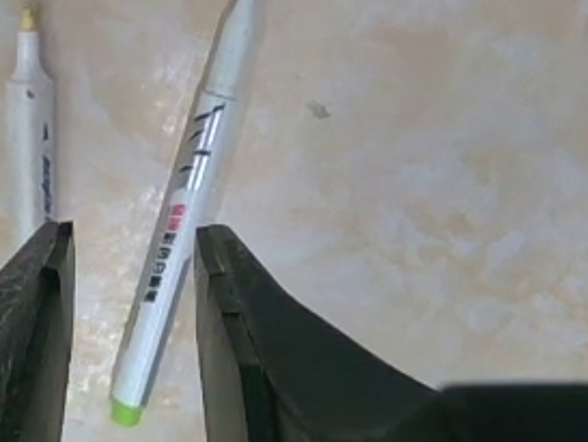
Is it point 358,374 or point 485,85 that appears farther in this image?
point 485,85

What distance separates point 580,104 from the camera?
26.7cm

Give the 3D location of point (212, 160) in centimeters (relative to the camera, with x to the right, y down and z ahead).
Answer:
(-2.3, -1.7, 23.3)

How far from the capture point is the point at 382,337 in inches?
10.73

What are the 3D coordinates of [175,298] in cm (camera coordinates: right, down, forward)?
(-3.4, 2.2, 24.3)

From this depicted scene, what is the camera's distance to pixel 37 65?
0.709 ft

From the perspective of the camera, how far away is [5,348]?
8.8cm

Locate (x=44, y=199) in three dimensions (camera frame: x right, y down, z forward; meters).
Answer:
(-0.068, -0.006, 0.223)

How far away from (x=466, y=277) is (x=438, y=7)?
0.273 feet

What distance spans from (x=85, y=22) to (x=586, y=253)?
0.171 m

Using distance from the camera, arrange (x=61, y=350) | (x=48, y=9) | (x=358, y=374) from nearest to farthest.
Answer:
(x=358, y=374) → (x=61, y=350) → (x=48, y=9)

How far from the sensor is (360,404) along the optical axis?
0.252ft

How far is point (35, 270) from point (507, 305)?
196 mm

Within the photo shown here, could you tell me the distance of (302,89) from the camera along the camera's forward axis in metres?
0.242

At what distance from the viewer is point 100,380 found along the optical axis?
0.829 ft

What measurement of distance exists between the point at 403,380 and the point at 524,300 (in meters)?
0.205

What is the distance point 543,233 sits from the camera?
27.7 cm

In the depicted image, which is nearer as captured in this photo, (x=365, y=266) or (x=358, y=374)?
(x=358, y=374)

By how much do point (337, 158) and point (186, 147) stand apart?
45mm

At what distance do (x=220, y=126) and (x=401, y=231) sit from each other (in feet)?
0.222

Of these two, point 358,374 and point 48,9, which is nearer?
point 358,374

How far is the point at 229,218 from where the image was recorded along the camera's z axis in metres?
0.248

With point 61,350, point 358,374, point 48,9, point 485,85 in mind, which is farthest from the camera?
point 485,85
